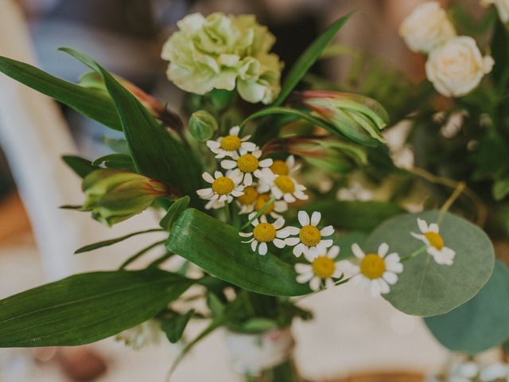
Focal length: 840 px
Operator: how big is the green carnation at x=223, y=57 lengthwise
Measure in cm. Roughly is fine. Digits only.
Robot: 5
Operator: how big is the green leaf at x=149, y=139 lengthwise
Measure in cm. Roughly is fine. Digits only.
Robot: 9
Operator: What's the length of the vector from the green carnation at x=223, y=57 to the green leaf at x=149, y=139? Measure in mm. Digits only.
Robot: 51
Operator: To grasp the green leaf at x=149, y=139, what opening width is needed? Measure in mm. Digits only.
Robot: 18
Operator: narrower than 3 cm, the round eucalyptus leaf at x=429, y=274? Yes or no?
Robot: no
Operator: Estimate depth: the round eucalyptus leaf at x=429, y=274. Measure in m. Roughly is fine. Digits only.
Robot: 0.38
